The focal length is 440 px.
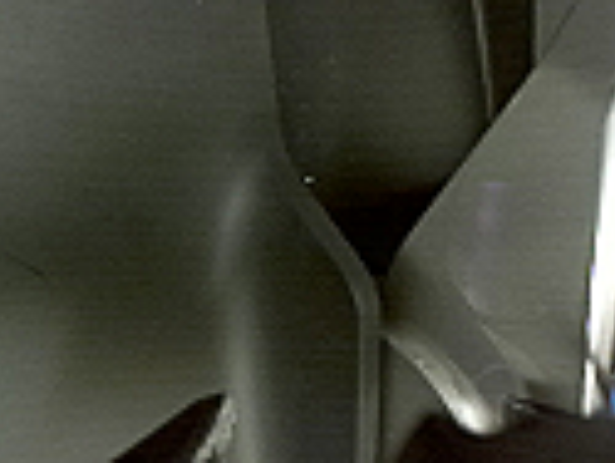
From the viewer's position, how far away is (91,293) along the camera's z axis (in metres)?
0.137

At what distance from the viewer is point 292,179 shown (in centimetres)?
16.9

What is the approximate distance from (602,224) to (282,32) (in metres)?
0.155

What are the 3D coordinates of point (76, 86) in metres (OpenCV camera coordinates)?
(-0.070, -0.044, 0.130)

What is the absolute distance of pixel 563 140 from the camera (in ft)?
0.408

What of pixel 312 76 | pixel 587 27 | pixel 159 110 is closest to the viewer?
pixel 587 27

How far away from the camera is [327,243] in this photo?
15.4 cm

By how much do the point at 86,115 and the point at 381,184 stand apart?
15.8 cm

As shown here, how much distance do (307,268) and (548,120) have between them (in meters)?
0.085

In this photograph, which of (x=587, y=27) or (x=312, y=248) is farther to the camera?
(x=312, y=248)

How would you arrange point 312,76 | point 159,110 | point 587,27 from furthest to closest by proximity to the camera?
point 312,76 → point 159,110 → point 587,27

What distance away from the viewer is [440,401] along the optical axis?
0.149 meters

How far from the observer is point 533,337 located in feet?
0.443

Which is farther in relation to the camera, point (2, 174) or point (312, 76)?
point (312, 76)

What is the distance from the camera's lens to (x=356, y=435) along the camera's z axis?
0.161m

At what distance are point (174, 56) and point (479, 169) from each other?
0.346 ft

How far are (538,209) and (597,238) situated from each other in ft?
0.054

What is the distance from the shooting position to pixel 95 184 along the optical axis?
5.34 inches

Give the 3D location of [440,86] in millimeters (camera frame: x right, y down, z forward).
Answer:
(79, -86, 269)

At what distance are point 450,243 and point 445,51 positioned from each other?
16.9 cm

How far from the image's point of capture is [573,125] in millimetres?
122

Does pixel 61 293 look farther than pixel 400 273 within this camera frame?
No

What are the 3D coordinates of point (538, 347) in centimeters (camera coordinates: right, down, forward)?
(6.9, 3.5, 13.4)
